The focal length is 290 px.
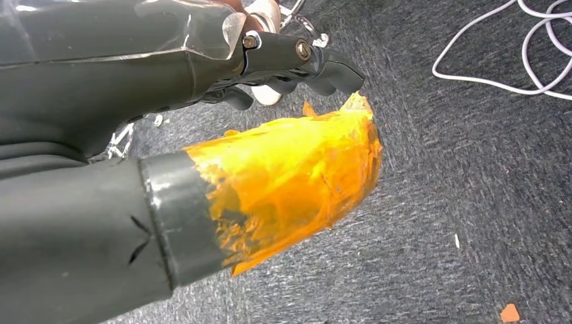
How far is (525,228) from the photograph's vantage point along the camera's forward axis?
464 millimetres

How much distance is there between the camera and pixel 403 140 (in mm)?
607

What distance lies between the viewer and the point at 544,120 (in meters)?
0.485

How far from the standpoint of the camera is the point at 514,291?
1.474ft

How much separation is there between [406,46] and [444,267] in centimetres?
47.1

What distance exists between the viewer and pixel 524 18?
1.754 feet

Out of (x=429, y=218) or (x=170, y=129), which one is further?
(x=170, y=129)

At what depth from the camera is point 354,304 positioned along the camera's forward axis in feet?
1.831

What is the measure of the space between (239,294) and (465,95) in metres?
0.649

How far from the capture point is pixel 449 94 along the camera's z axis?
579 millimetres

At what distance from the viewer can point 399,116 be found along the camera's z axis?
0.624 metres

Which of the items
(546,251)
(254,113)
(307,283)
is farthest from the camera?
(254,113)

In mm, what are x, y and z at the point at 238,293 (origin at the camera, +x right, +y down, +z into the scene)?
(-113, 314, 685)

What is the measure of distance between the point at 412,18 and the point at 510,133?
0.336 meters

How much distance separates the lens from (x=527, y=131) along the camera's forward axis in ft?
1.623

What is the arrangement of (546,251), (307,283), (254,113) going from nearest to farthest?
(546,251) → (307,283) → (254,113)

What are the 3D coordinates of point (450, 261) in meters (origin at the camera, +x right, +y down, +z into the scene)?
(0.286, 0.176, 0.502)

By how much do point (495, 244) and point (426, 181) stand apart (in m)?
0.149

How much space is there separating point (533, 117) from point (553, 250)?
220 mm

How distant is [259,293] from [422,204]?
15.86 inches

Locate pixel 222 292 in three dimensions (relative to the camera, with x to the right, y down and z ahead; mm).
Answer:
(-156, 323, 706)

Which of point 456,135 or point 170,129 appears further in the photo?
point 170,129

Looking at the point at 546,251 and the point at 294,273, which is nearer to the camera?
the point at 546,251
